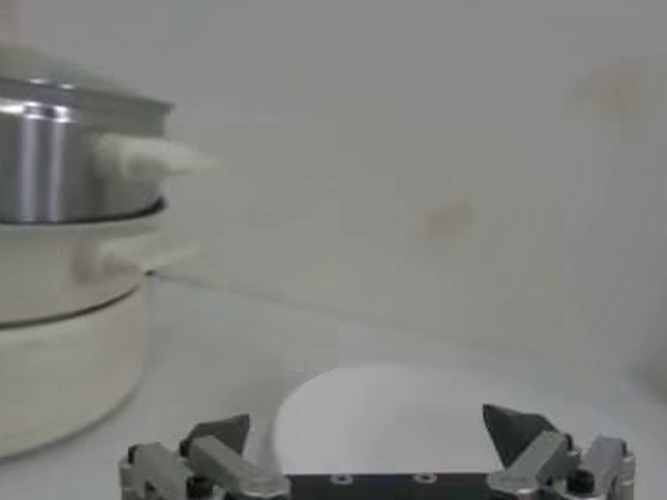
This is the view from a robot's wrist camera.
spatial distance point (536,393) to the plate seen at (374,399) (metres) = 0.199
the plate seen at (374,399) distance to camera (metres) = 0.487
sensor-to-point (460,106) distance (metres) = 0.678
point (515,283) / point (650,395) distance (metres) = 0.199
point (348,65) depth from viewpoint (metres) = 0.689
